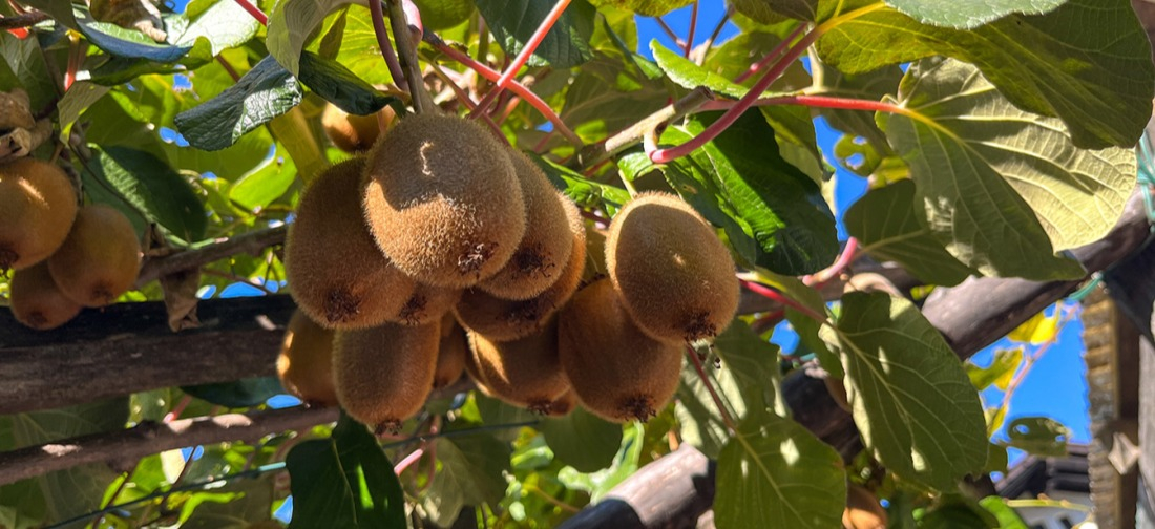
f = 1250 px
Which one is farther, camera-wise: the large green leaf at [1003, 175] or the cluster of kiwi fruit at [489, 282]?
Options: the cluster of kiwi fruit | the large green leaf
the large green leaf
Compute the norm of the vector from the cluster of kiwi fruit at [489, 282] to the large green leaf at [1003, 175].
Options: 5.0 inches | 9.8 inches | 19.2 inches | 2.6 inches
9.8 inches
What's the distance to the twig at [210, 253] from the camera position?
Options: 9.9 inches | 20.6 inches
20.6 inches
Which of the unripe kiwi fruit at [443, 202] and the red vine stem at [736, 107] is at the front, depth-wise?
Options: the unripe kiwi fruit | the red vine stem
the unripe kiwi fruit
